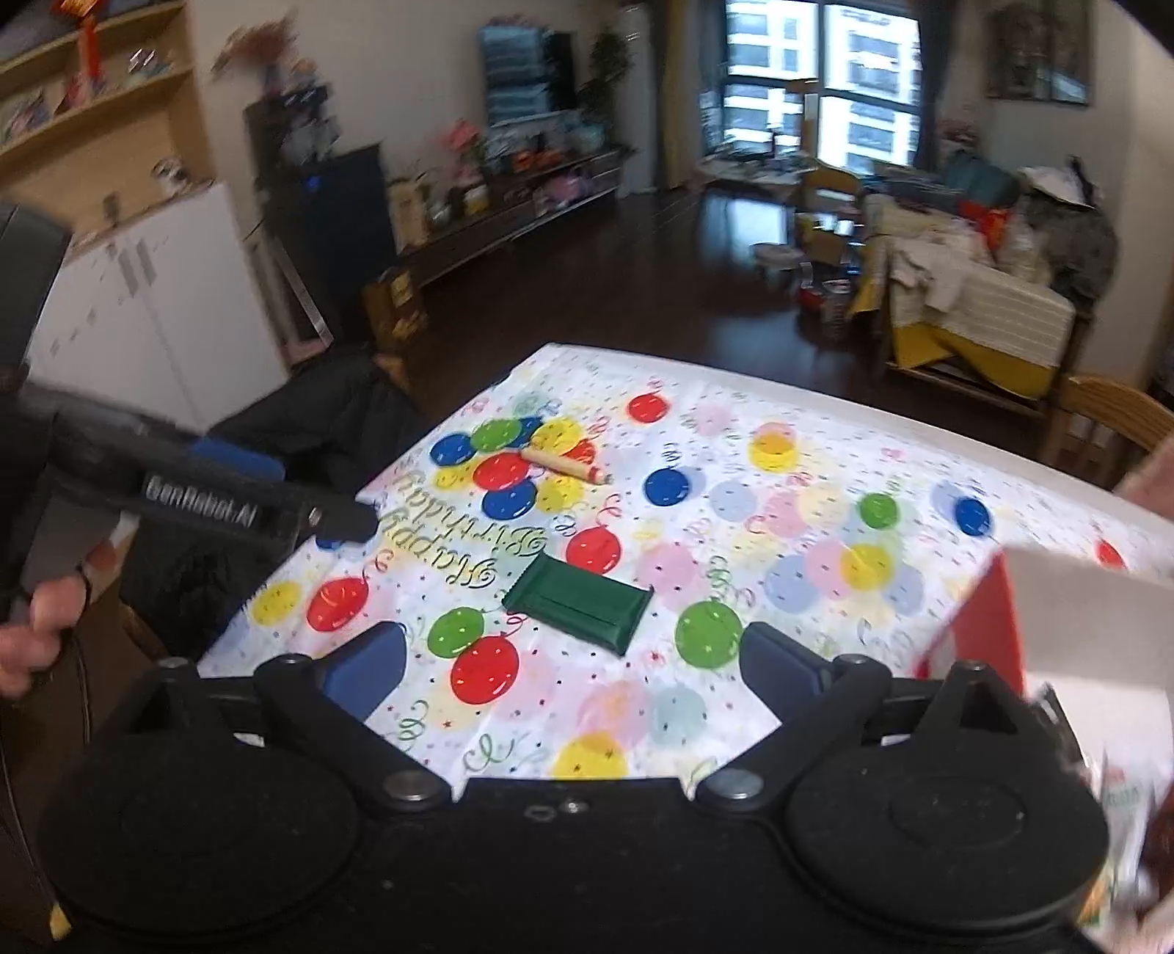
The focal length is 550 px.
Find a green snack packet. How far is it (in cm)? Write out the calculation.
Location: (585, 604)
Opposite edges: (521, 576), (637, 623)
Size in pixels = sqrt((637 - 521)**2 + (623 - 576)**2) = 125 px
Actual size ~ 8.5 cm
Distance from the camera = focal length * actual size / size in pixels = 550 * 8.5 / 125 = 37.4 cm
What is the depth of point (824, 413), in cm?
50.1
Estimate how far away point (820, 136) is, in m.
3.478
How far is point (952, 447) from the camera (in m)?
0.454
